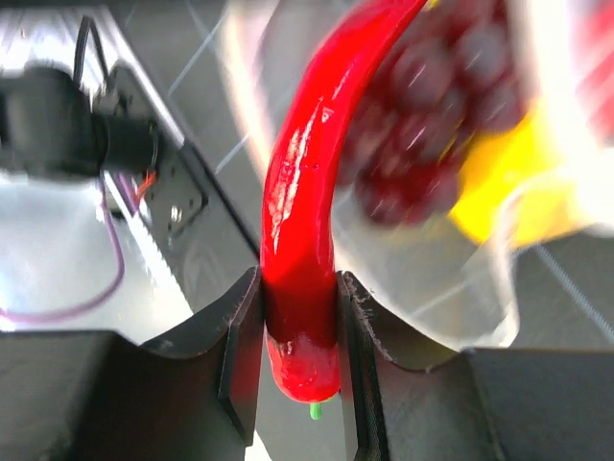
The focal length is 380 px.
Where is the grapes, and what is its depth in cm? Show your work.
Location: (432, 97)
Endpoints: (360, 205), (507, 18)
Size in the image = sqrt((507 - 360)^2 + (205 - 18)^2) = 238 px
Real size ≈ 8.4 cm
Distance from the camera = focal length * real size / size in the image = 380 * 8.4 / 238 = 13.4 cm
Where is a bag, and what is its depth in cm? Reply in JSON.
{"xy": [432, 279], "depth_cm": 27.4}
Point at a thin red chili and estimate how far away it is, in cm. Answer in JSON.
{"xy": [303, 211], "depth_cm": 11.8}
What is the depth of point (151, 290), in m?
0.426
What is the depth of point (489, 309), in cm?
25.7
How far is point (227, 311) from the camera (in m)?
0.094
